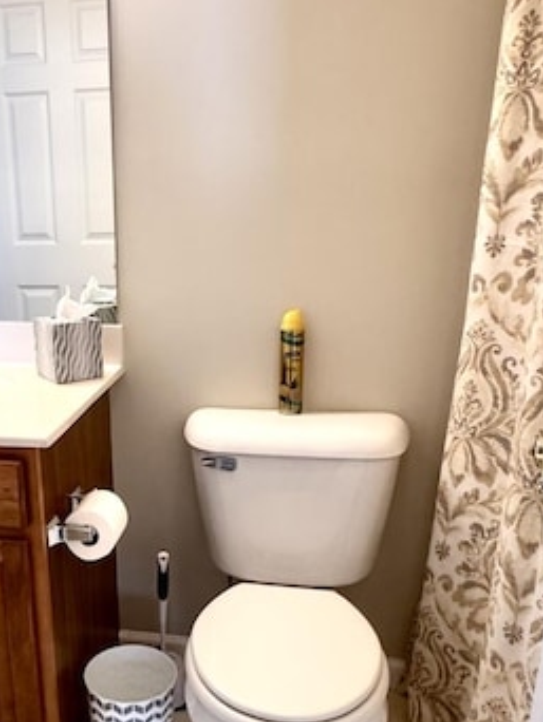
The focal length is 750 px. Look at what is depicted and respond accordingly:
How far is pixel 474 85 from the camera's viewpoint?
1661 mm

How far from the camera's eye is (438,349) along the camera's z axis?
5.82 feet

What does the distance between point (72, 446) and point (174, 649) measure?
78 centimetres

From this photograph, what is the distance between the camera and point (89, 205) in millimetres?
1724

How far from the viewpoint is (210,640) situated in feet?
4.45

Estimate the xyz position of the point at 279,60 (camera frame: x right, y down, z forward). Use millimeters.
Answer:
(1, -626, 1662)

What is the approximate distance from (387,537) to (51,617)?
88cm

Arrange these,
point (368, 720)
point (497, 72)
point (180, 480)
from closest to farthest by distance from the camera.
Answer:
point (368, 720) < point (497, 72) < point (180, 480)

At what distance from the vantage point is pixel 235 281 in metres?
1.76

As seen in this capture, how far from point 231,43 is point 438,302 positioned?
72 centimetres

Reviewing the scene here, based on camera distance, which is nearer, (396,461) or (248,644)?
(248,644)

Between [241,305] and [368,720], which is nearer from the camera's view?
[368,720]

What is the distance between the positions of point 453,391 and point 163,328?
0.67 m

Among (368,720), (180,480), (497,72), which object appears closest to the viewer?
(368,720)

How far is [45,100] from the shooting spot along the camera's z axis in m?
1.68

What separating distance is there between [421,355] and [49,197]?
0.93m

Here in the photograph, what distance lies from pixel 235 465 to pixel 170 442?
276mm

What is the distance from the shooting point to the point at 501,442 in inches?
62.8

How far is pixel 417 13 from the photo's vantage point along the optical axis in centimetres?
164

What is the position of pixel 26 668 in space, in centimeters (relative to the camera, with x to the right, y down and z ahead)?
(-49, 62, 139)

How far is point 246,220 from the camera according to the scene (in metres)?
1.73

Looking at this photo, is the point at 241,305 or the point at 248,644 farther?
the point at 241,305

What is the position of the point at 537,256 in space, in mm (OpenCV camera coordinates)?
(478, -185, 1521)
